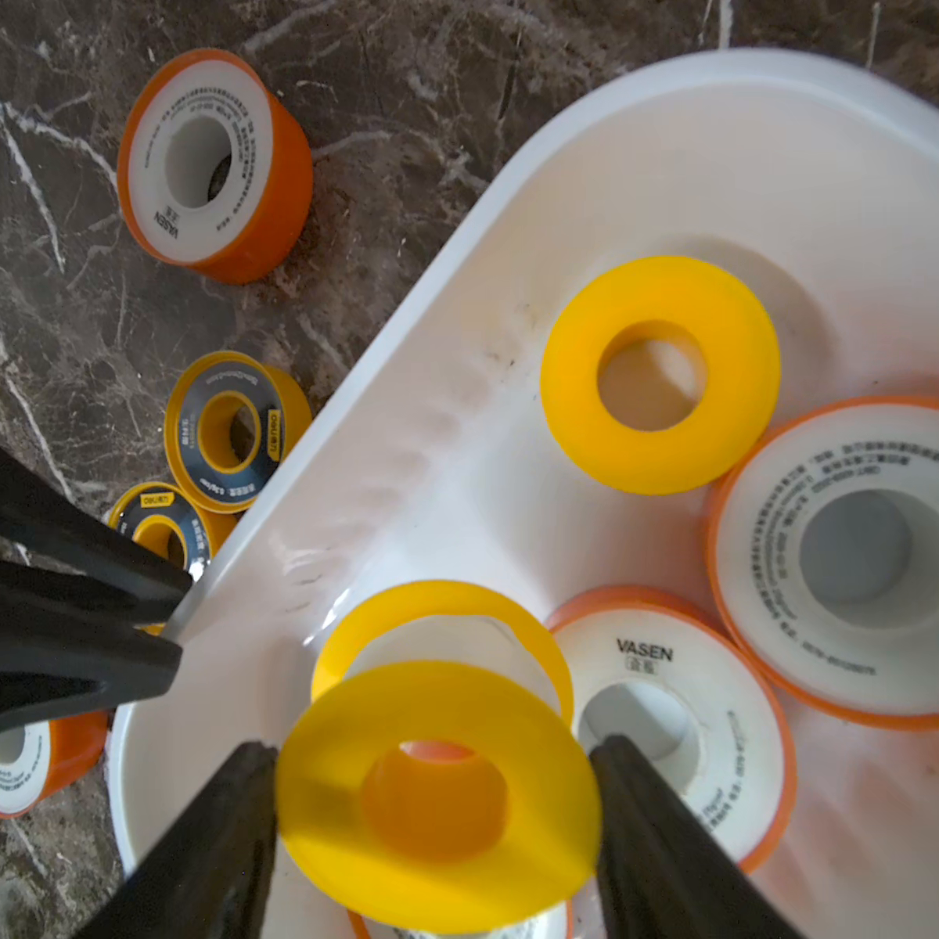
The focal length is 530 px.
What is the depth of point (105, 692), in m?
0.127
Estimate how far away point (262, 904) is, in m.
0.090
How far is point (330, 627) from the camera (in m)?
0.198
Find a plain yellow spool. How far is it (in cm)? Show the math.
Position in the image: (678, 301)
Edge pixels: (579, 293), (742, 456)
Apparent size = sqrt((742 - 579)^2 + (456 - 293)^2) = 231 px
Real size: about 5.7 cm
Distance = focal length * real size / apparent size = 530 * 5.7 / 231 = 13.1 cm
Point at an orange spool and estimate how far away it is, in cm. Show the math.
Position in the image: (214, 154)
Edge pixels: (124, 131), (310, 198)
Apparent size = sqrt((310 - 124)^2 + (198 - 131)^2) = 198 px
Real size: about 7.7 cm
Distance = focal length * real size / apparent size = 530 * 7.7 / 198 = 20.6 cm
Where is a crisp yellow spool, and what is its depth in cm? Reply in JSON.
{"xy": [428, 598], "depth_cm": 11.1}
